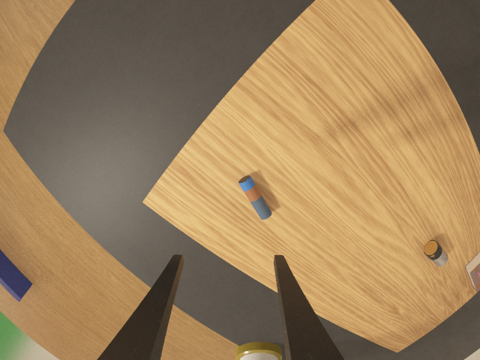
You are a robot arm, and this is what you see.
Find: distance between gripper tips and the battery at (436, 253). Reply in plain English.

The battery at (436, 253) sits 31.4 cm from the gripper's fingertips.

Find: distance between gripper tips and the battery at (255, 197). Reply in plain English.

The battery at (255, 197) sits 10.3 cm from the gripper's fingertips.

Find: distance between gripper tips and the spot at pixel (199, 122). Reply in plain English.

The spot at pixel (199, 122) sits 14.0 cm from the gripper's fingertips.

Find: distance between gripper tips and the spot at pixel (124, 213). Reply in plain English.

The spot at pixel (124, 213) sits 18.7 cm from the gripper's fingertips.

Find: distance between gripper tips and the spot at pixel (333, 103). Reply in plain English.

The spot at pixel (333, 103) sits 17.6 cm from the gripper's fingertips.

